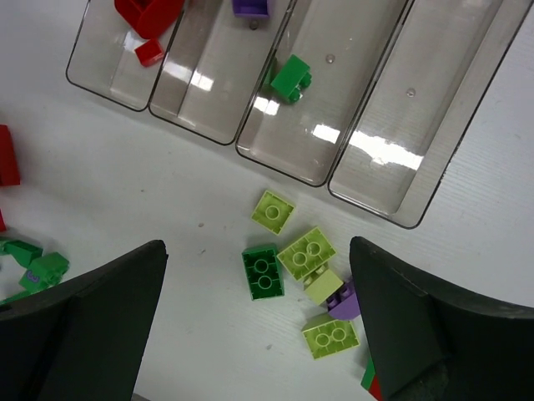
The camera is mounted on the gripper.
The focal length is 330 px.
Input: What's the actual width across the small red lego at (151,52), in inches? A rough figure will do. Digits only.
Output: 1
